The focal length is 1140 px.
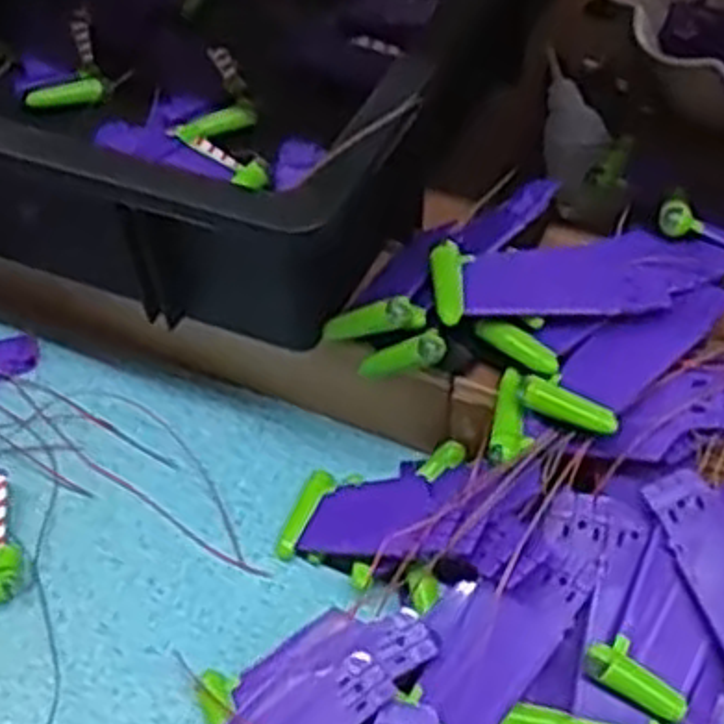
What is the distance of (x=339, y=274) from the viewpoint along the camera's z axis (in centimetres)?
46.2

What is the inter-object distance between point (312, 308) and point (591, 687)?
18.1cm

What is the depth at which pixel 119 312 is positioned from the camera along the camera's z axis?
55.2 centimetres

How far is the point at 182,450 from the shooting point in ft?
1.713

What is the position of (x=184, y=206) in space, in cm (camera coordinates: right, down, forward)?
(-6.4, -5.6, 41.4)

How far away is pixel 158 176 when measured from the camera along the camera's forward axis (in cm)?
42.5

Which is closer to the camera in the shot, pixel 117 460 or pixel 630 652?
pixel 630 652

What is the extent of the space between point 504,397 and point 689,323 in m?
0.076

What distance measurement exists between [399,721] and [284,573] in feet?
0.309

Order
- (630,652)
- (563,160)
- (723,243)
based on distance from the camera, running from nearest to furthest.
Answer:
(630,652) < (723,243) < (563,160)

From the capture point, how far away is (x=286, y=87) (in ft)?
1.914

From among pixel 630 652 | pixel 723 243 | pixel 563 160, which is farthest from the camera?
pixel 563 160

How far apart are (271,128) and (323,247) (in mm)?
167

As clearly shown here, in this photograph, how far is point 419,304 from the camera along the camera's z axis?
453 mm

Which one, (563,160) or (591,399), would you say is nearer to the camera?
(591,399)

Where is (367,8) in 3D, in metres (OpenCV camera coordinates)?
(0.003, -0.194, 0.642)

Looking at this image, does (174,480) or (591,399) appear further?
(174,480)

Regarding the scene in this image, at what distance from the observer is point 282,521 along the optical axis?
0.496 meters

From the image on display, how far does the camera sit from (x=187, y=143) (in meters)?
0.549

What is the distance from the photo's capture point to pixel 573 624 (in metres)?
0.407

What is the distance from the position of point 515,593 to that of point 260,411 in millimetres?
175

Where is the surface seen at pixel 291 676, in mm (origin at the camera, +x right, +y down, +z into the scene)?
(-27, 118, 421)

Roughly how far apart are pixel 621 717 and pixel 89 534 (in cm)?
23.8
